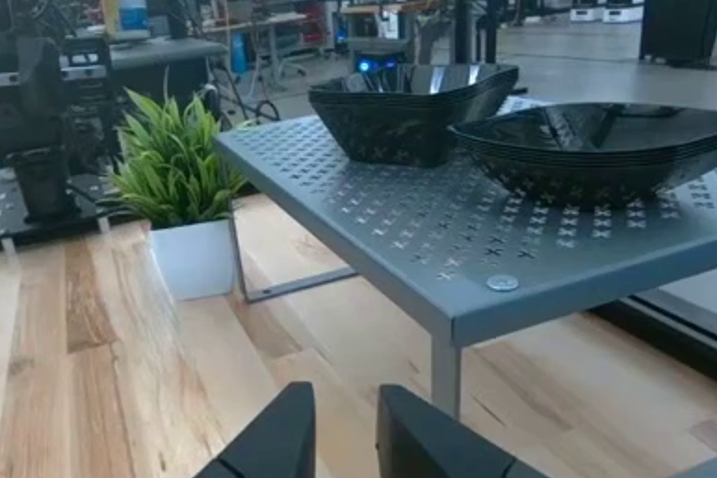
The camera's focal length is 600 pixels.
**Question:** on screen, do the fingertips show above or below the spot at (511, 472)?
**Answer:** Above.

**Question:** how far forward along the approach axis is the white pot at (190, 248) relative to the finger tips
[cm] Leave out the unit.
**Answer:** 37.6

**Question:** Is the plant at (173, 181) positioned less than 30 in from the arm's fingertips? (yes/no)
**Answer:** Yes.

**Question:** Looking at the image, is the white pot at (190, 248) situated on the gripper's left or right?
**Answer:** left

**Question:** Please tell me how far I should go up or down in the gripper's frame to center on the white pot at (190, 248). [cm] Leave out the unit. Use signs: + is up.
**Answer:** -7.2

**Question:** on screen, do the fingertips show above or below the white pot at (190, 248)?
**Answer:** Below.

